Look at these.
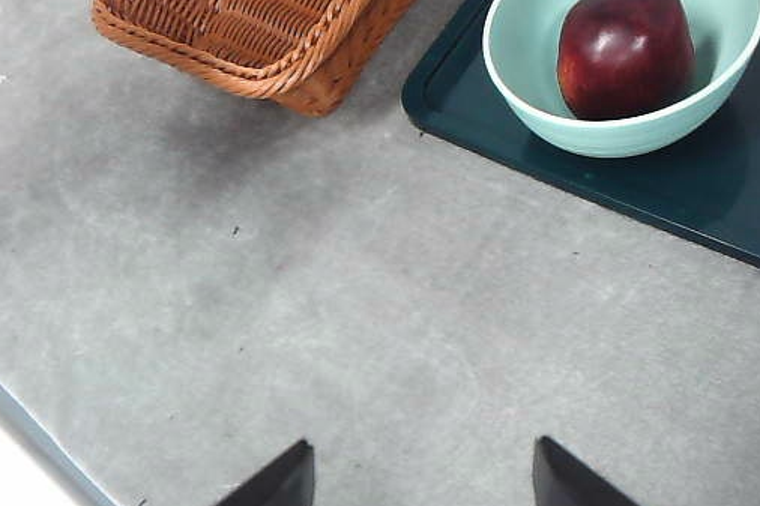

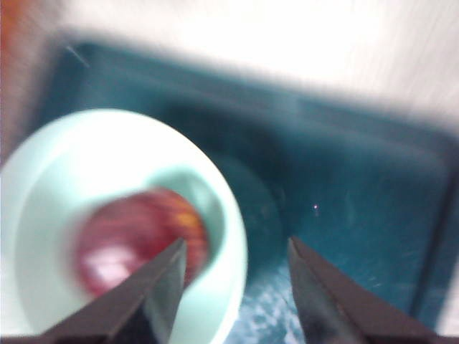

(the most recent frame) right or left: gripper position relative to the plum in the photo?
right
